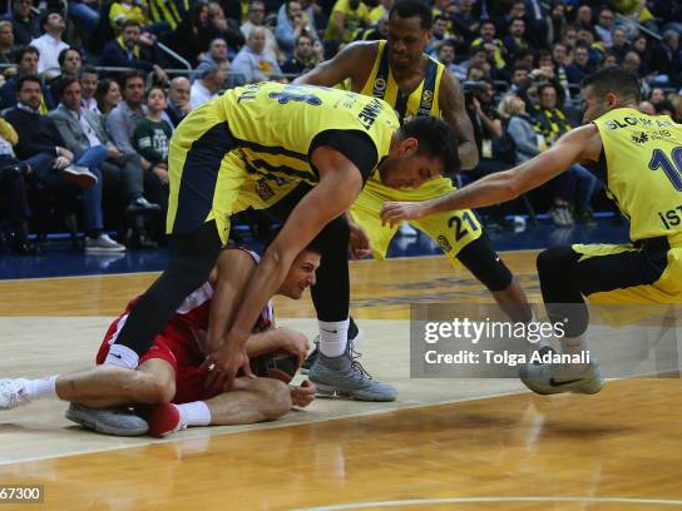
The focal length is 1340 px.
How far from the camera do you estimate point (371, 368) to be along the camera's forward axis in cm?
660

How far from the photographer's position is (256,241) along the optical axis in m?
13.9

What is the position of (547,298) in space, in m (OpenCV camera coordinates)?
(0.85, 0.18, 5.56)

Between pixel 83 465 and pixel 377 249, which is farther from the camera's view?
pixel 377 249

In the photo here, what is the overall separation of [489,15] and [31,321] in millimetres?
13068

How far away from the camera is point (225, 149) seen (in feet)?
18.1

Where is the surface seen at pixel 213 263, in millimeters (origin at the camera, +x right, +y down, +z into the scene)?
(-500, 32, 5277)

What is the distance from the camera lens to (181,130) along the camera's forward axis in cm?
559

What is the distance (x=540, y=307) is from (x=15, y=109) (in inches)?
231

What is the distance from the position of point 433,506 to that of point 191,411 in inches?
56.4

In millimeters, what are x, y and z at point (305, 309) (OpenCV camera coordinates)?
(-234, 357, 8773)

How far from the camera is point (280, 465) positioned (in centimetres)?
452

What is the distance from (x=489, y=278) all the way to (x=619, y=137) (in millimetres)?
1301

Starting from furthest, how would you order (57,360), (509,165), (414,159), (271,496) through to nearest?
(509,165)
(57,360)
(414,159)
(271,496)

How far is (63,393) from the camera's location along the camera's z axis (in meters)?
5.03

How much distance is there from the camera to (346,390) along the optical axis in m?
5.92

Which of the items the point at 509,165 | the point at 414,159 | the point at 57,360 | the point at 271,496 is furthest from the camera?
the point at 509,165

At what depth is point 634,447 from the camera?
15.8 feet

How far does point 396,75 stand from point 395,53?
0.45 feet

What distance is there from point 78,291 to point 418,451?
5.37 m

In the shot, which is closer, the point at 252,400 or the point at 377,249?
the point at 252,400

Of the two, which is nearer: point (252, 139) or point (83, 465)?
point (83, 465)

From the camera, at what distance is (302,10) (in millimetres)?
17438
